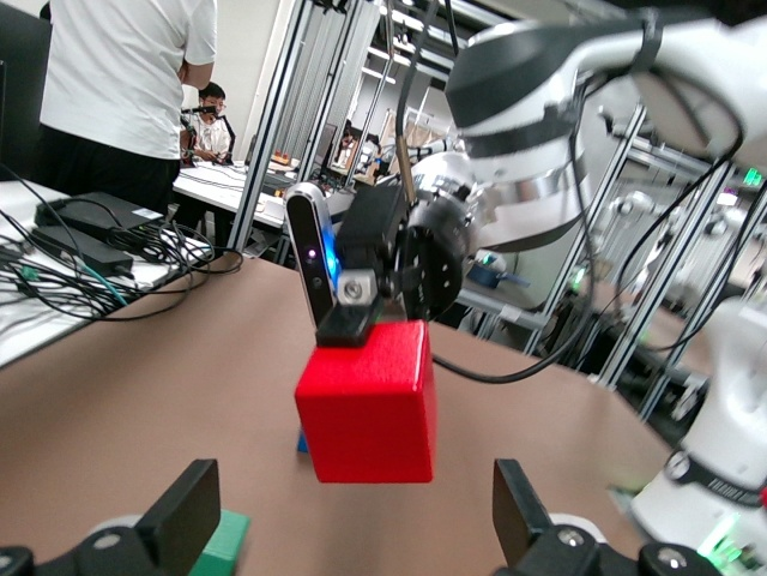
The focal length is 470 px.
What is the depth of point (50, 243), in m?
0.86
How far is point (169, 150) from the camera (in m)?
1.46
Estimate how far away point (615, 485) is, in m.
0.86
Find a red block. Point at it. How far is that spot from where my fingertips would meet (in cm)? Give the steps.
Where the fingertips would meet: at (358, 469), depth ≈ 16.4 cm
Red block: at (366, 401), depth ≈ 27.2 cm
Ahead = object depth - fingertip depth = 27.2 - 16.4 = 10.8 cm
Right of the fingertips ≈ -0.2 cm
Down from the fingertips ≈ 0.1 cm
Total distance = sqrt(ahead^2 + right^2 + down^2) = sqrt(10.8^2 + (-0.2)^2 + 0.1^2) = 10.8 cm
